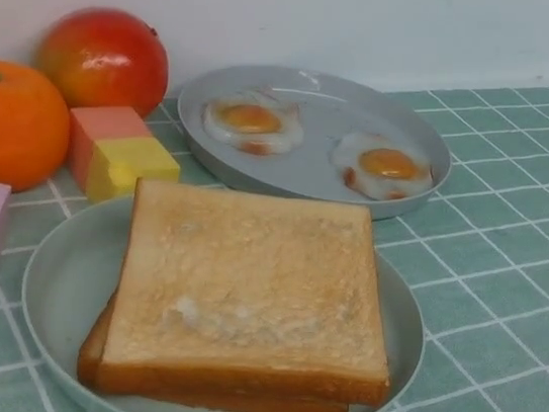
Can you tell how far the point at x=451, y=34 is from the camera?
About 0.735 m.
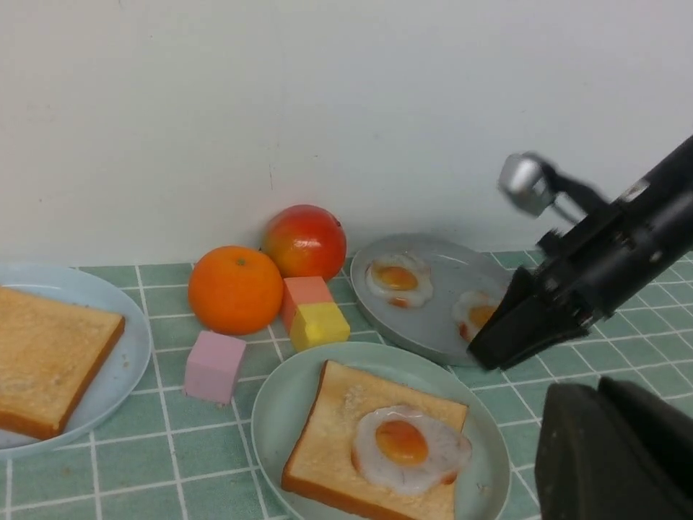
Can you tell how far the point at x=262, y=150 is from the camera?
About 0.558 m.
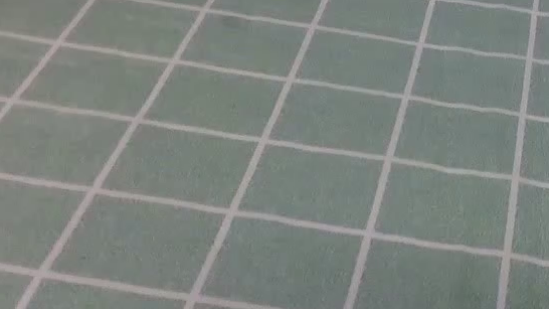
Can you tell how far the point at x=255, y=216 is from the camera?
About 0.321 m.
